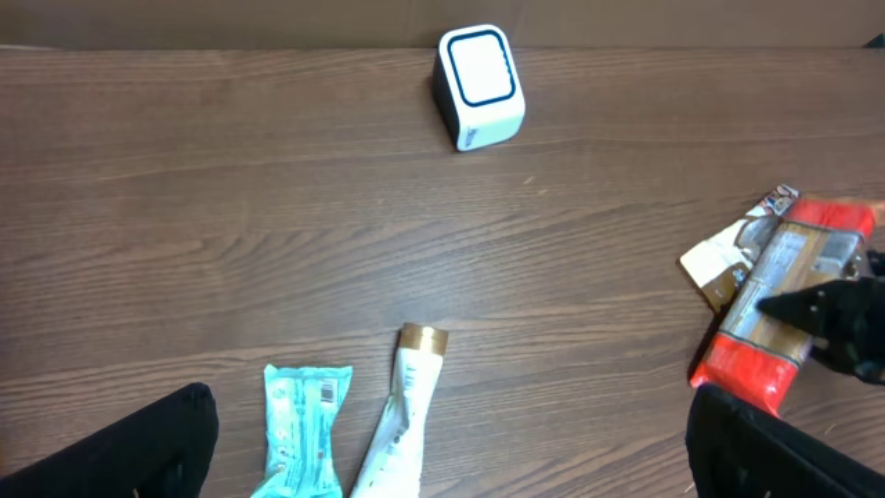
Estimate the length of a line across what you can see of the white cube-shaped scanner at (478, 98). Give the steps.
True size: about 13.9 cm
Opposite edges: (460, 29), (491, 143)
Apparent size = sqrt((491 - 460)^2 + (143 - 29)^2) = 118 px
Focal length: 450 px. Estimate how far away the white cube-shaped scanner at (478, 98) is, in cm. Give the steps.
Distance = focal length * true size / apparent size = 450 * 13.9 / 118 = 53.0 cm
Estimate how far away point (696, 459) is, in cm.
8.2
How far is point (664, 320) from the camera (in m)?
0.558
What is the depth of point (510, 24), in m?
0.612
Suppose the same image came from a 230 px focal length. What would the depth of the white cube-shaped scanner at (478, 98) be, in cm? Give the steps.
Distance = focal length * true size / apparent size = 230 * 13.9 / 118 = 27.1 cm
